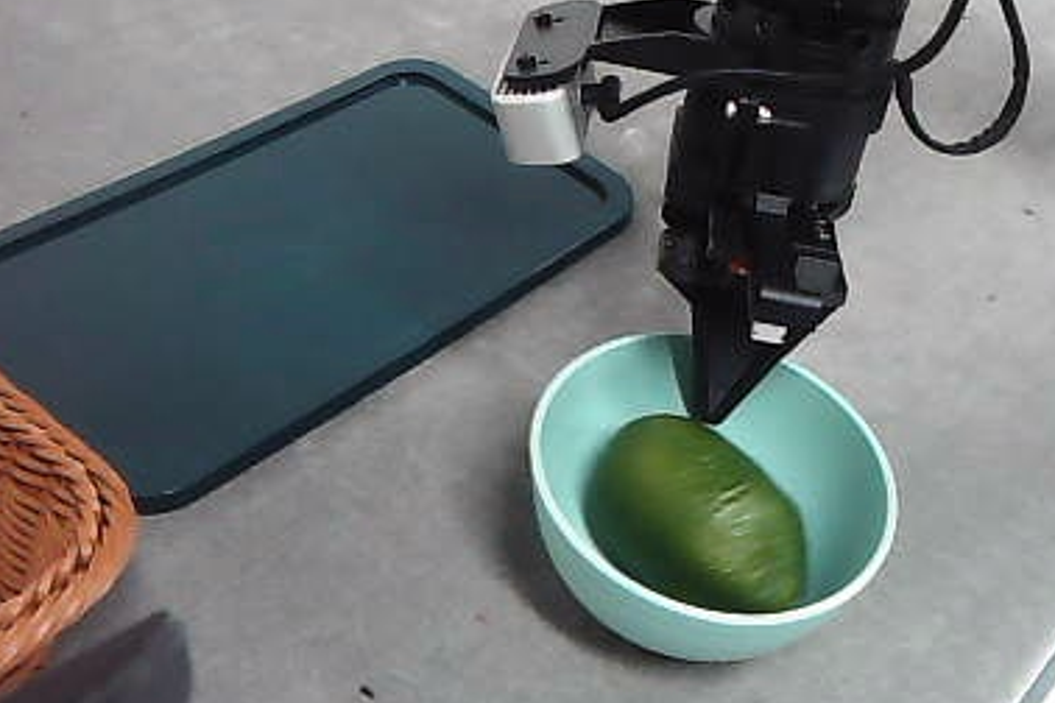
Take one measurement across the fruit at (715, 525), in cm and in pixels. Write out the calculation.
Actual span ≈ 8.0 cm
Edge pixels: (598, 467), (808, 572)
Span in the image = sqrt((808 - 598)^2 + (572 - 467)^2) = 235 px
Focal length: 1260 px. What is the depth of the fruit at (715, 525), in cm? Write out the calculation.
Distance = focal length * actual span / span in the image = 1260 * 8.0 / 235 = 42.9 cm
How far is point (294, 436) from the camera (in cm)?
46.8
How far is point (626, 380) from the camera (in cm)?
45.7
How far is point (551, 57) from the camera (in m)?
0.392
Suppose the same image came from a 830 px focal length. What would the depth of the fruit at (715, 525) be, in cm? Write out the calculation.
Distance = focal length * actual span / span in the image = 830 * 8.0 / 235 = 28.3 cm
